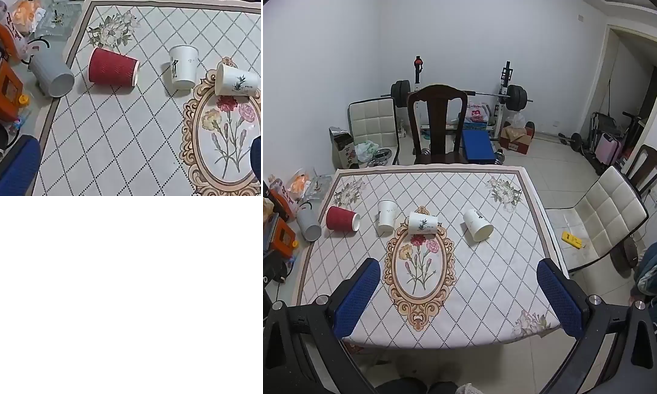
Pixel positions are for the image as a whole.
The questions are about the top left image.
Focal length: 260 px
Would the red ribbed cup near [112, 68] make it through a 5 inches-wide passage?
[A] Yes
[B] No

[A]

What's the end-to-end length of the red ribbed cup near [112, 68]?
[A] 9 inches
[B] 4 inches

[B]

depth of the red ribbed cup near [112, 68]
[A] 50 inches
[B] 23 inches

[B]

